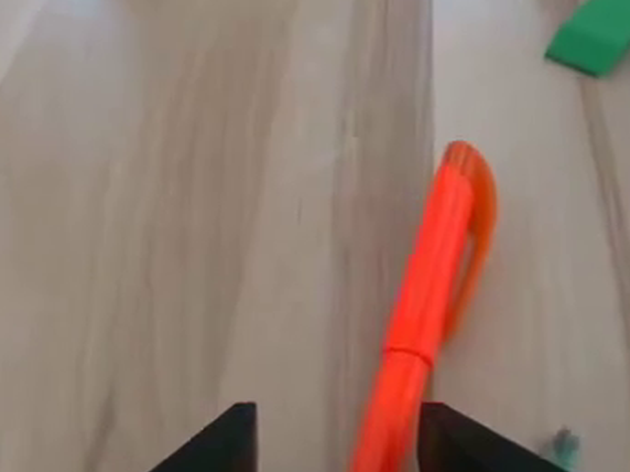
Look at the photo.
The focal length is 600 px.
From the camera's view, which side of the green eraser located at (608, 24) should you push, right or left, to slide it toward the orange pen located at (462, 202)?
right
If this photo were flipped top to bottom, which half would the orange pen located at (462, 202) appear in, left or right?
right
